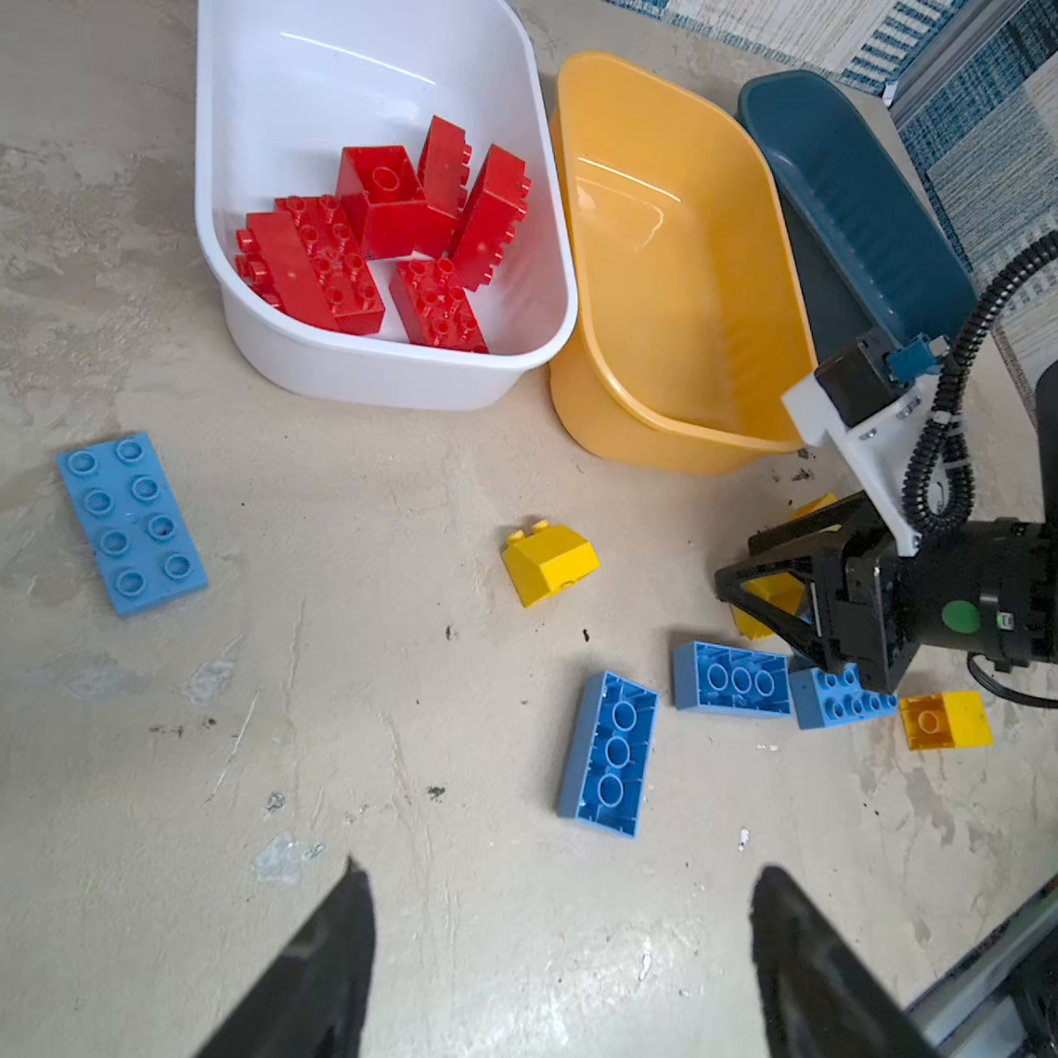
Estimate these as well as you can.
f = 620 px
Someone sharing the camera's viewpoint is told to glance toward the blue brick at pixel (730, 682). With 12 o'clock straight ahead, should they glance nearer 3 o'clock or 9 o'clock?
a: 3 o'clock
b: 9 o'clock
a: 3 o'clock
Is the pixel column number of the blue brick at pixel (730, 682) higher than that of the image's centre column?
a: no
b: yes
b: yes
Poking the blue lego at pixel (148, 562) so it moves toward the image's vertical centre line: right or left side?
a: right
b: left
b: left
